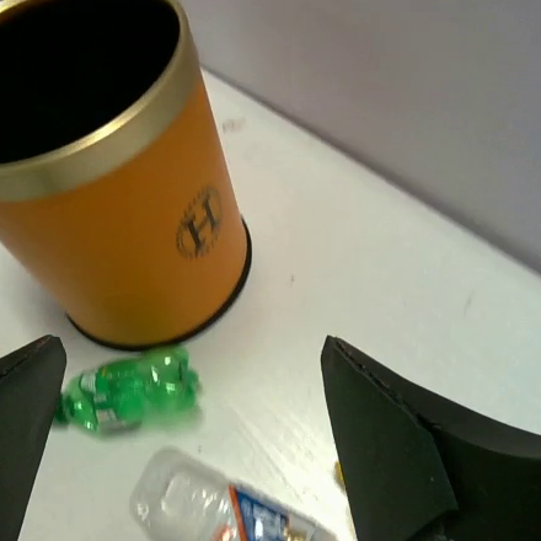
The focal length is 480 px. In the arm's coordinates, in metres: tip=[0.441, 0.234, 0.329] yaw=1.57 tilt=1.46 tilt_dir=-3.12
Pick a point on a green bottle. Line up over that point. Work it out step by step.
Green bottle: at (110, 397)
Going straight down, the gripper lands at: (273, 499)
Offset right in the image ≈ -0.142 m
Offset up in the image ≈ 0.089 m
Image right, in the arm's axes = (cos(yaw), sin(yaw)) = (cos(1.57), sin(1.57)) = (0.001, 1.000)
Image up, in the arm's axes = (-sin(yaw), cos(yaw)) = (-1.000, 0.001)
Move = offset right * image right + offset up * image up = -0.142 * (0.001, 1.000) + 0.089 * (-1.000, 0.001) = (-0.089, -0.142) m
Target = tip + move = (0.441, 0.234) + (-0.089, -0.142) = (0.352, 0.092) m
Length of the move = sqrt((-0.089)^2 + (-0.142)^2) = 0.168 m
Lined up to begin with (within 0.02 m)? 0.168 >= 0.02, so no
